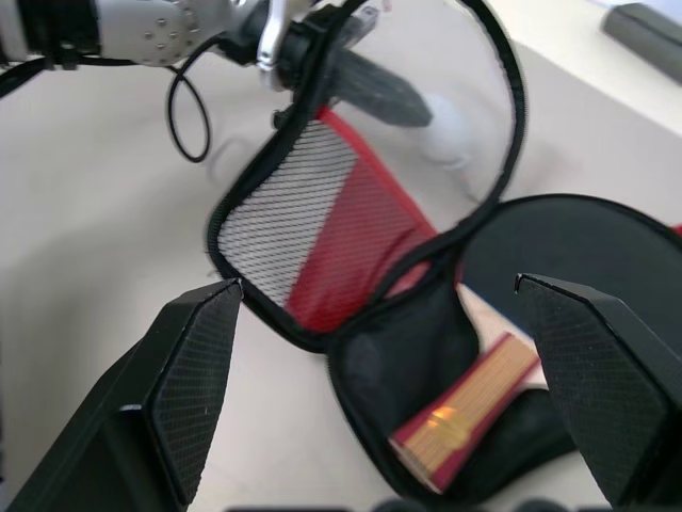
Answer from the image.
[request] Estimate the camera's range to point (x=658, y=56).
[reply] About 0.473m from the camera.
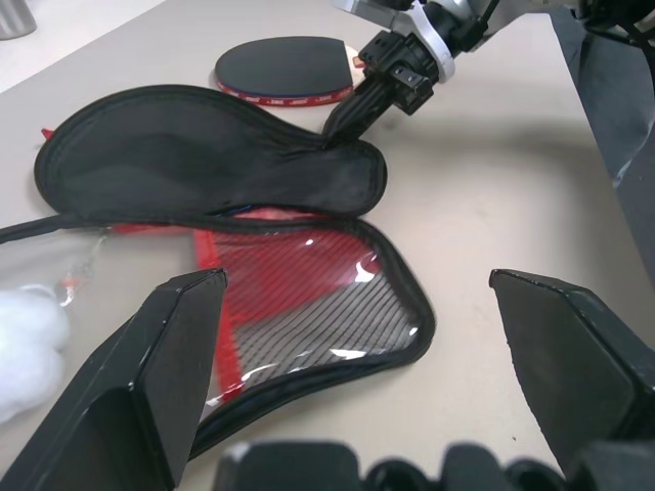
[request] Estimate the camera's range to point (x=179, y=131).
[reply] About 0.338m from the camera.
